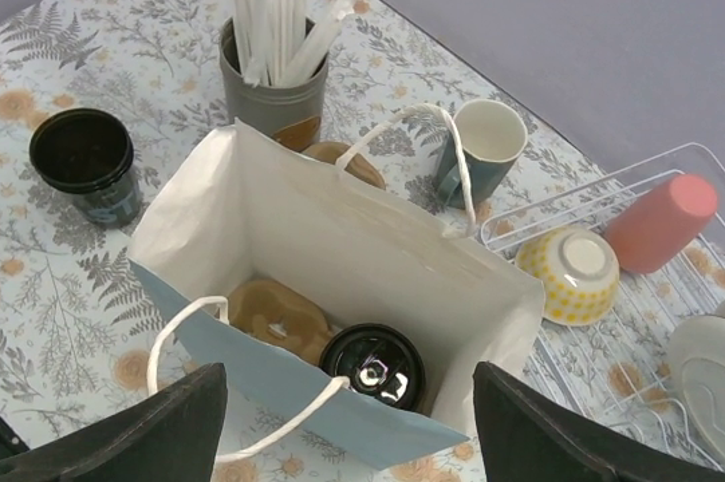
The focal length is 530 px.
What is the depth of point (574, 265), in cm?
55.0
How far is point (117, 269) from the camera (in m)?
0.560
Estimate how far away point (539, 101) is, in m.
0.719
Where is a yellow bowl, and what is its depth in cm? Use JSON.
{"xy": [574, 263], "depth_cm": 55.1}
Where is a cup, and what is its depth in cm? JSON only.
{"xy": [82, 154], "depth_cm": 53.4}
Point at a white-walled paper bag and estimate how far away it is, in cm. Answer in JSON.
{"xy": [249, 209], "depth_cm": 40.2}
